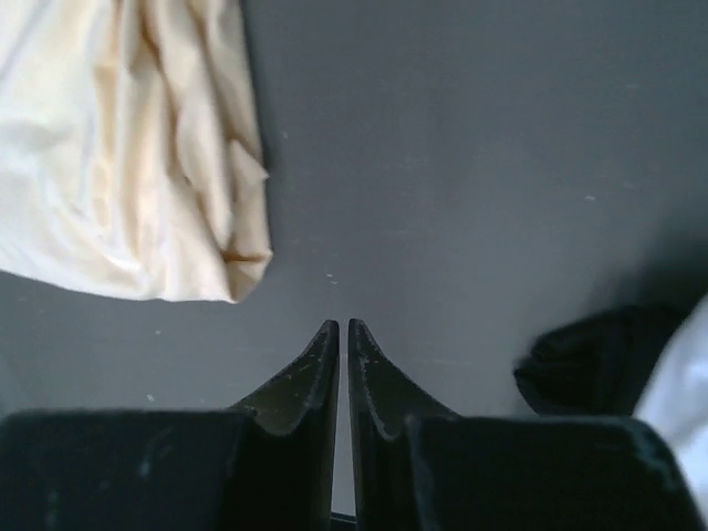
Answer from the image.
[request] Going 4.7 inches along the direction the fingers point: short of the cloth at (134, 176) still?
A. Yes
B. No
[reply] B
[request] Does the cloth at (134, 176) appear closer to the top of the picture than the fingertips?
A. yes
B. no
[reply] A
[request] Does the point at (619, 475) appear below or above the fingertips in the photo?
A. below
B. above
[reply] A
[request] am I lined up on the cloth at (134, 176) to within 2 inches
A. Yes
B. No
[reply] B
